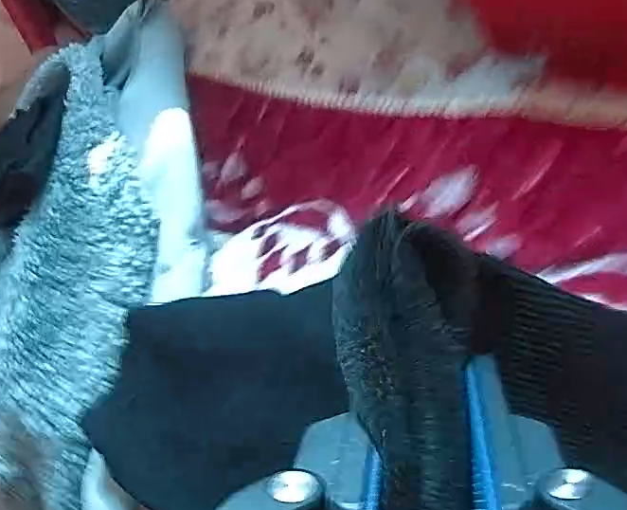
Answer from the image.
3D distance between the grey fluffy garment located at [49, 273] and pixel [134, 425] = 7 in
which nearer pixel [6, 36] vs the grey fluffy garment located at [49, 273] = the grey fluffy garment located at [49, 273]
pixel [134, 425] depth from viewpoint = 14 in
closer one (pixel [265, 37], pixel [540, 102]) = pixel [540, 102]
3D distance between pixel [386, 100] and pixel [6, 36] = 45 in
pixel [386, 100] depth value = 20 in
